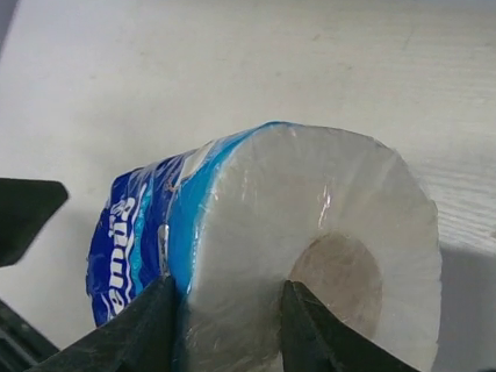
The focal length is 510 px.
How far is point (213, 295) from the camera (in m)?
0.13
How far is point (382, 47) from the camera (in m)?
0.30
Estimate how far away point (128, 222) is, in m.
0.18
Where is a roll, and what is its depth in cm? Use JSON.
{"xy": [292, 202], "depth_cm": 14.0}
